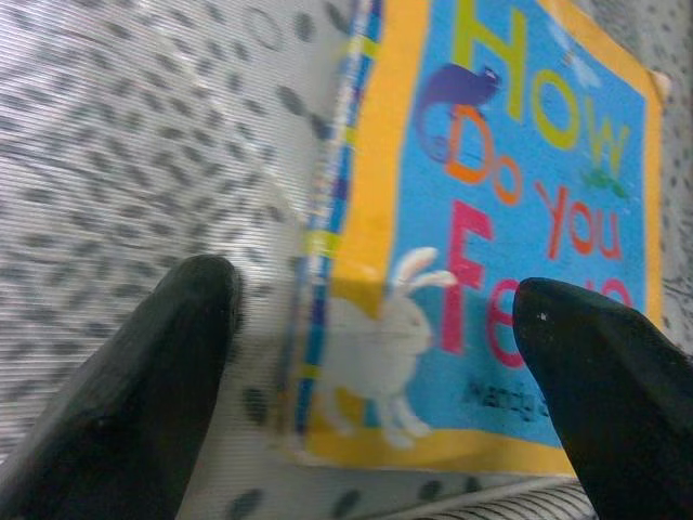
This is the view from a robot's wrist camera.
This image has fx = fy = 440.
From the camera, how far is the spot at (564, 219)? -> Approx. 15.3cm.
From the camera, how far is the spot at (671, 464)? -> Approx. 5.8cm.
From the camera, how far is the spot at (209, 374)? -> Approx. 8.2cm.
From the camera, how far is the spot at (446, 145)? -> Approx. 12.5cm.
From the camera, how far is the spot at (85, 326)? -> Approx. 8.0cm.
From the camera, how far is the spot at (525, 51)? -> Approx. 15.2cm.
